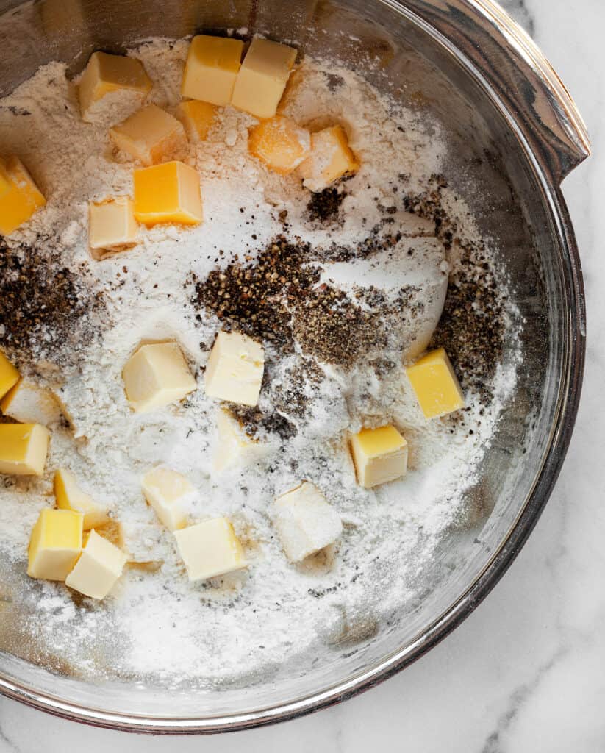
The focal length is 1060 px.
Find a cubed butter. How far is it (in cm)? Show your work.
Position in the image: (306, 522)
Opposite edges: (303, 482), (309, 556)
Size in the image = √((309 − 303)² + (556 − 482)²) = 74 px
Real size ≈ 1.9 cm
Distance = focal length × real size ÷ size in the image = 1060 × 1.9 ÷ 74 = 27.2 cm
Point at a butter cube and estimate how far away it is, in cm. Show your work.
Position in the image: (262, 77)
Opposite edges: (249, 112), (278, 42)
Size in the image = √((278 − 249)² + (112 − 42)²) = 76 px
Real size ≈ 1.9 cm
Distance = focal length × real size ÷ size in the image = 1060 × 1.9 ÷ 76 = 26.5 cm
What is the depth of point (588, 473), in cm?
28.8
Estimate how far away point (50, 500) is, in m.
0.280
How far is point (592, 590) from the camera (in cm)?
29.0
